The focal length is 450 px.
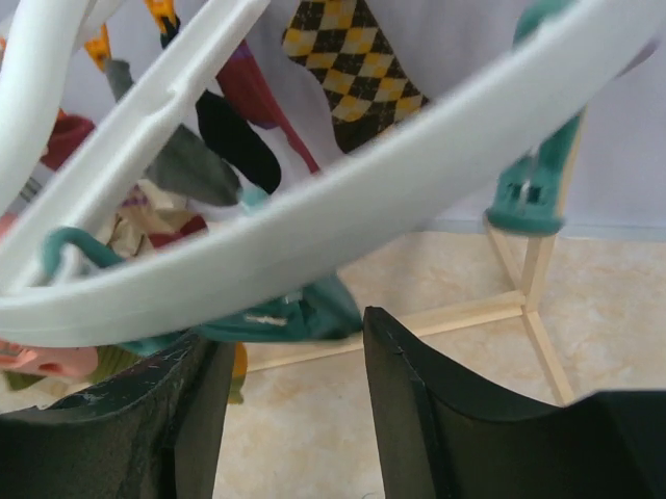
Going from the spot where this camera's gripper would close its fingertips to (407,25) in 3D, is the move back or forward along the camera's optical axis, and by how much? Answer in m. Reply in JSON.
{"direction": "forward", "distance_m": 0.289}

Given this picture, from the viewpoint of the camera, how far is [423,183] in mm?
89

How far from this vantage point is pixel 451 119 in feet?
0.277

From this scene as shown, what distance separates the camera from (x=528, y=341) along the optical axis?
1.682 ft

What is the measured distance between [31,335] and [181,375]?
0.153 feet

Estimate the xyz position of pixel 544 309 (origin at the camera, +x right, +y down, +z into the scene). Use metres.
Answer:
(0.246, 0.070, 0.531)

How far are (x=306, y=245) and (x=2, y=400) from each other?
0.764 m

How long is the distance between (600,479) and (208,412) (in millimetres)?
87

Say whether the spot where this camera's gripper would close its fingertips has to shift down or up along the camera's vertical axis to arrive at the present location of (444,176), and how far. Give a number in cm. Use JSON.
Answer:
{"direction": "up", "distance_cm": 3.6}

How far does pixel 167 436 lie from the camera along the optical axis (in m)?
0.074

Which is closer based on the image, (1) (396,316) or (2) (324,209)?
(2) (324,209)

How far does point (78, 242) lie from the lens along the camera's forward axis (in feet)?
0.377

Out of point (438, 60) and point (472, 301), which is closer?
point (438, 60)

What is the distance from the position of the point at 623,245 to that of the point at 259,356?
0.465 m

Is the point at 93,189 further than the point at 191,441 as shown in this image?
Yes

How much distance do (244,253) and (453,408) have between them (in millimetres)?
47

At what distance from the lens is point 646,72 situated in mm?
417

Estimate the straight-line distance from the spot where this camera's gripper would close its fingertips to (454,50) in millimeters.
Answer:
395

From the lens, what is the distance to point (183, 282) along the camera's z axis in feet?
0.301

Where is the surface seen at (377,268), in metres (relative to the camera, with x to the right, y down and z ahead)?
(0.059, 0.026, 0.615)

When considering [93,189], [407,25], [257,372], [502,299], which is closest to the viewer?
[93,189]

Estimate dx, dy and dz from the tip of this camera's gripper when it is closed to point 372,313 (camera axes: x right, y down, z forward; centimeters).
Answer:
(2.2, -0.2, -1.1)

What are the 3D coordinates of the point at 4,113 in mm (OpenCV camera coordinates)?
(-113, -47, 148)

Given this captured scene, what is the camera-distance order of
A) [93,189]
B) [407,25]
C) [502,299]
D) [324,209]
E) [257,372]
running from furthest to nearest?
[257,372]
[502,299]
[407,25]
[93,189]
[324,209]

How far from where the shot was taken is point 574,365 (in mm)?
488

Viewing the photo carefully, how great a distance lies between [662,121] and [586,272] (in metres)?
0.181

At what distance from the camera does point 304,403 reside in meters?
0.532
